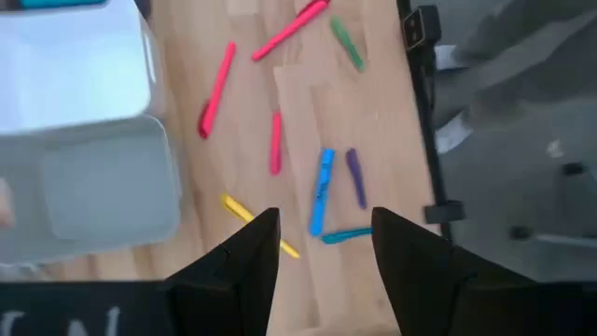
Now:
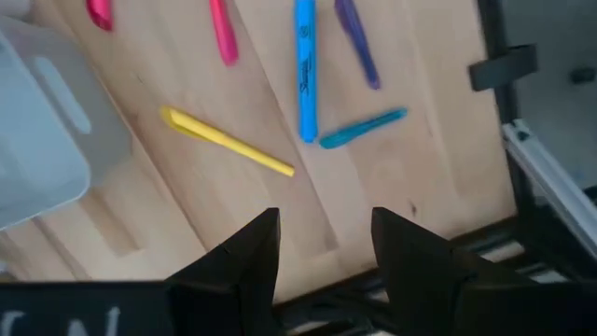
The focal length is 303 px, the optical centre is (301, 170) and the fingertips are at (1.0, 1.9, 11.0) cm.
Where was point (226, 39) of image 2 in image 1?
[276, 160]
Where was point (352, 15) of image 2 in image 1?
[355, 163]
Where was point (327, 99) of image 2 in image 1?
[331, 209]
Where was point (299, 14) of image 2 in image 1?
[325, 156]
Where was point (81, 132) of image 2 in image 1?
[178, 197]
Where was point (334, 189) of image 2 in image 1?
[324, 276]
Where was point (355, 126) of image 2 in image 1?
[347, 231]
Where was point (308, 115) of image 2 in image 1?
[317, 217]
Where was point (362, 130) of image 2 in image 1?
[351, 235]
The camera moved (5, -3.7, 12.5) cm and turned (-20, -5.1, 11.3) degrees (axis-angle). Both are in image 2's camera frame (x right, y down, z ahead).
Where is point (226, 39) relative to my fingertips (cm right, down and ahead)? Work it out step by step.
Match in image 1: (276, 160)
Lens distortion: small
Corrected for the turn = (276, 160) rotated by (20, 5.1, -11.3) degrees = (290, 52)
Shift in x = 290 - 226 = 64 px
Pixels from centre = 290 - 301 = -11 px
Depth = (focal length × move right - pixels from centre × move ahead) / shift = (303 × 5 - (-11) × 12.5) / 64 = (1515 - (-137.5)) / 64 = 1652.5 / 64 = 25.8 cm
Right of the camera = (x - centre x) × depth / focal length = (226 - 301) × 25.8 / 303 = -6.4 cm
Down from the camera = (y - centre y) × depth / focal length = (39 - 170) × 25.8 / 303 = -11.2 cm
Offset = (right, down, depth) - fingertips = (-6.4, -11.2, 25.8) - (1.0, 1.9, 11.0) = (-7.4, -13.1, 14.8) cm
Between the fingers? no
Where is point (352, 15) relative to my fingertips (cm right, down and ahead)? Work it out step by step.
Match in image 1: (355, 163)
Lens distortion: small
Corrected for the turn = (355, 163) rotated by (20, 5.1, -11.3) degrees = (375, 36)
Shift in x = 375 - 352 = 23 px
Pixels from centre = 375 - 301 = 74 px
Depth = (focal length × move right - pixels from centre × move ahead) / shift = (303 × 5 - 74 × 12.5) / 23 = (1515 - 925) / 23 = 590 / 23 = 25.7 cm
Right of the camera ≈ 4.4 cm
Down from the camera ≈ -13.3 cm
Offset = (right, down, depth) - fingertips = (4.4, -13.3, 25.7) - (1.0, 1.9, 11.0) = (3.4, -15.2, 14.7) cm
Between the fingers? no
